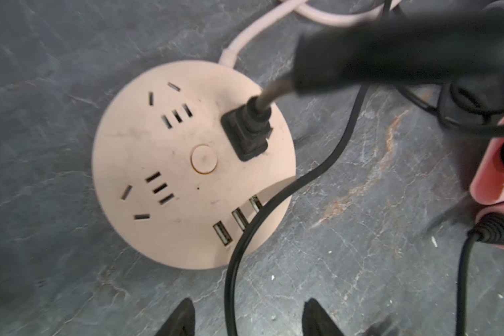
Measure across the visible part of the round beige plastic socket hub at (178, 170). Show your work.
True span ≈ 10.7 cm
Edges: (124, 239), (250, 79)
Span in the image = √((250 − 124)² + (239 − 79)²) = 204 px
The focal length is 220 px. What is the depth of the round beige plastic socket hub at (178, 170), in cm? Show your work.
Distance = focal length × true span / span in the image = 220 × 10.7 / 204 = 11.5 cm
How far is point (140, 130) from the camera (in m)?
0.117
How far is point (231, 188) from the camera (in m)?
0.124
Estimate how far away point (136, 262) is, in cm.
13.5
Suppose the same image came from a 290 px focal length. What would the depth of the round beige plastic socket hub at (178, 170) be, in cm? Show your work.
Distance = focal length × true span / span in the image = 290 × 10.7 / 204 = 15.2 cm
